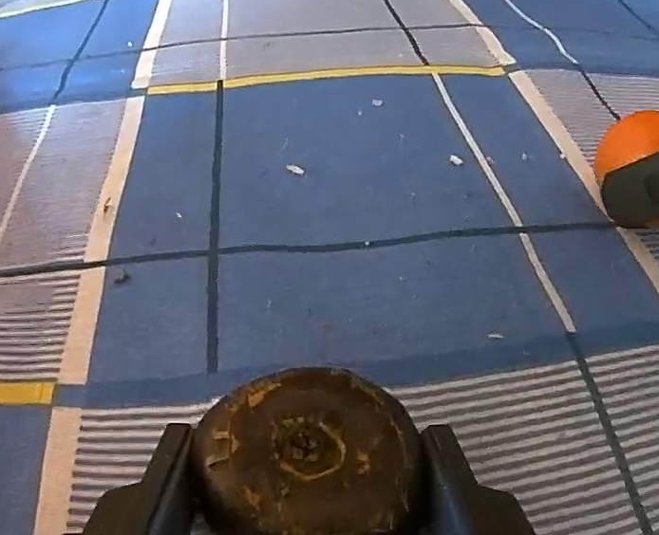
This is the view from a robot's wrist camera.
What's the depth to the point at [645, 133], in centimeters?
16.5
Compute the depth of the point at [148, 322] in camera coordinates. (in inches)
6.1
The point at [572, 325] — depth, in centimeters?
15.3
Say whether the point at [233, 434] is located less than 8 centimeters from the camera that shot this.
No
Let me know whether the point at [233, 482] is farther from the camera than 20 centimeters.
No
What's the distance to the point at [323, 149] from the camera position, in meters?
0.211
